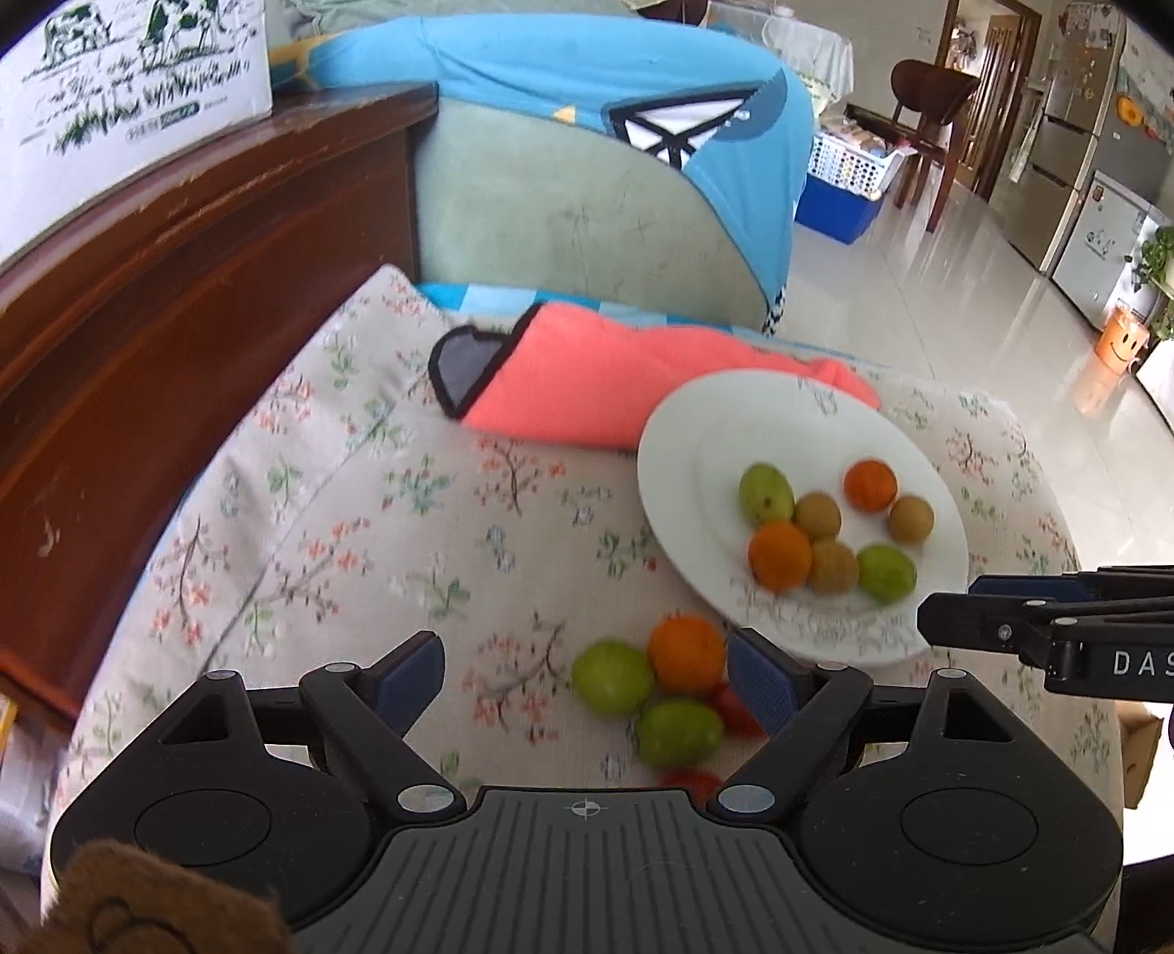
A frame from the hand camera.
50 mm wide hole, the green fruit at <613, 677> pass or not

yep

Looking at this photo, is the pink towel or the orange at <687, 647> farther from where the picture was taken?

the pink towel

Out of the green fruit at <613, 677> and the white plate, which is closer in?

the green fruit

